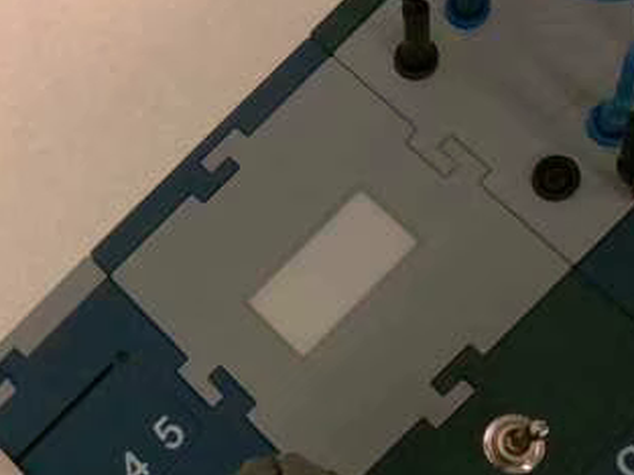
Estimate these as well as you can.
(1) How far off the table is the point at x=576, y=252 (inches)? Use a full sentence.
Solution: The point at x=576, y=252 is 3.4 inches above the table.
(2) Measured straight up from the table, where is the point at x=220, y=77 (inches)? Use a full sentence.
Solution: The point at x=220, y=77 is 0.0 inches above the table.
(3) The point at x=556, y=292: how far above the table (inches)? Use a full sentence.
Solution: Relative to the table, the height of the point at x=556, y=292 is 3.4 inches.
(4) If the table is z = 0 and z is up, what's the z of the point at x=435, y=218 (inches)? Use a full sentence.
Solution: Measured up from the table, the point at x=435, y=218 is at 3.4 inches.
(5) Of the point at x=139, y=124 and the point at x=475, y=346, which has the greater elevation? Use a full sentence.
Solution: Of the point at x=139, y=124 and the point at x=475, y=346, the point at x=475, y=346 is higher.
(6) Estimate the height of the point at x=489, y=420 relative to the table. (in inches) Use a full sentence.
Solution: The point at x=489, y=420 is 3.4 inches above the table.
